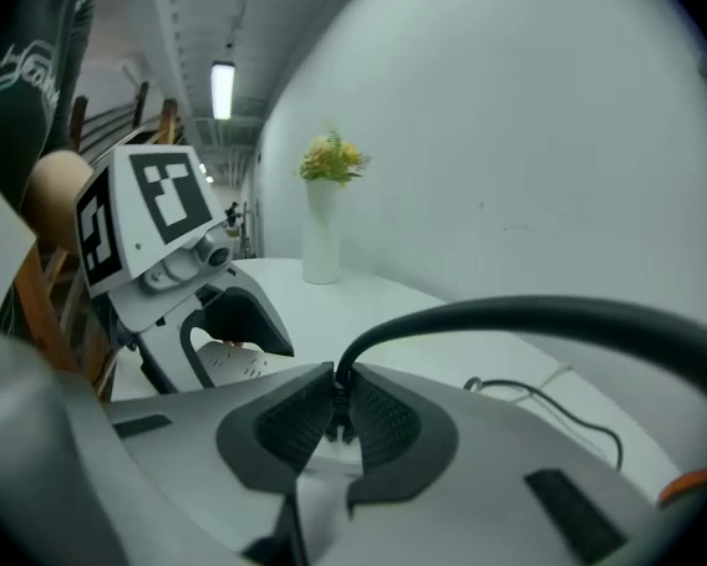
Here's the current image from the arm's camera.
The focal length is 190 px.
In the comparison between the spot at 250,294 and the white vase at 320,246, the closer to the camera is the spot at 250,294.
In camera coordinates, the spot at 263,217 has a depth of 2296 mm.
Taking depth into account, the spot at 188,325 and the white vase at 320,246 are 343 mm apart.
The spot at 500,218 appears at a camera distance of 301 mm.
